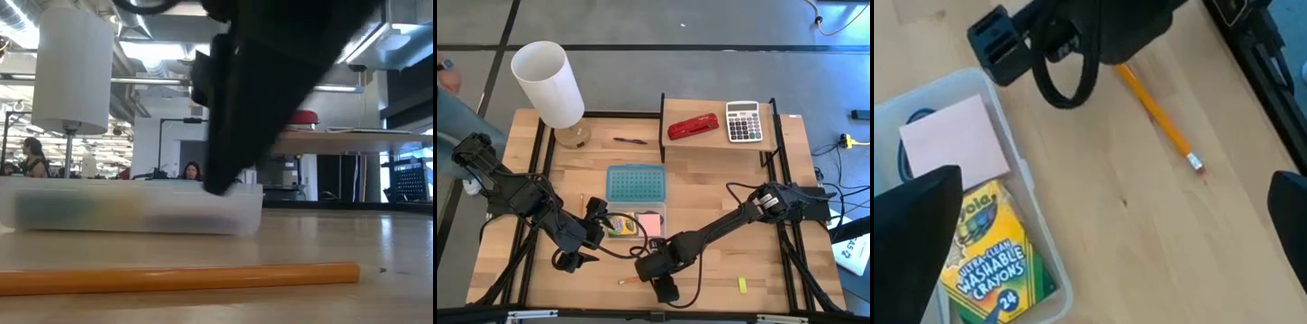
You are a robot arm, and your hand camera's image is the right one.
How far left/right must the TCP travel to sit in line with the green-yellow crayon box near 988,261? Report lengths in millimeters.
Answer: left: 78
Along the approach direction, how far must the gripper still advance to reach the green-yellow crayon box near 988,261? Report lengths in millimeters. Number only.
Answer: 163
